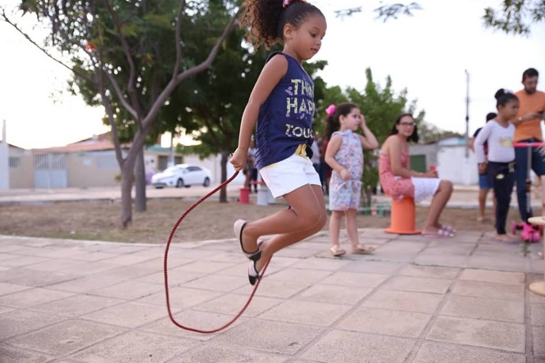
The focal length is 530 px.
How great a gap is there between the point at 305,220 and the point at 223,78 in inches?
437

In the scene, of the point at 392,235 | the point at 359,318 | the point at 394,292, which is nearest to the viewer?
the point at 359,318

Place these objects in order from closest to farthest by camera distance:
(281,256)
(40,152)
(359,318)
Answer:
(359,318) < (281,256) < (40,152)

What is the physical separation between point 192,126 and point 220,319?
491 inches

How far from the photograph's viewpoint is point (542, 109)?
6590 mm

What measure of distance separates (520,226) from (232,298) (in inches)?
177

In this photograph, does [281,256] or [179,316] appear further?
[281,256]

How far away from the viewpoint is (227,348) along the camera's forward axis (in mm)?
2830

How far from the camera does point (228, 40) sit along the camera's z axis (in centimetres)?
1341

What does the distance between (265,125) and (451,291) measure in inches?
80.1

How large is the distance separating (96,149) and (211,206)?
36.3 meters

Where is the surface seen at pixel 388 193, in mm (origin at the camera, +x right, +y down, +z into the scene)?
(1588, 168, 7352)

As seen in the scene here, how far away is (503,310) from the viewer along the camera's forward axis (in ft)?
11.4

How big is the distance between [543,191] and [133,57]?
8332mm

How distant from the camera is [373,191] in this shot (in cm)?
1344

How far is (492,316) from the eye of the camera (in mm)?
3328

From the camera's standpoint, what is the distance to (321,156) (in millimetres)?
12266

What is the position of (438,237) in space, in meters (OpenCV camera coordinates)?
(2.14, 0.73, 6.88)

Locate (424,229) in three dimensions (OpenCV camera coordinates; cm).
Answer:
(202, 65, 712)

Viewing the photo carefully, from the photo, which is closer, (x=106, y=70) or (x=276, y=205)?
(x=106, y=70)

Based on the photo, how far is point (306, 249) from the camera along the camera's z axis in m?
6.15

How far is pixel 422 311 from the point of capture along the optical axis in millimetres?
3486

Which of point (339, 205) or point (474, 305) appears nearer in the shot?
point (474, 305)
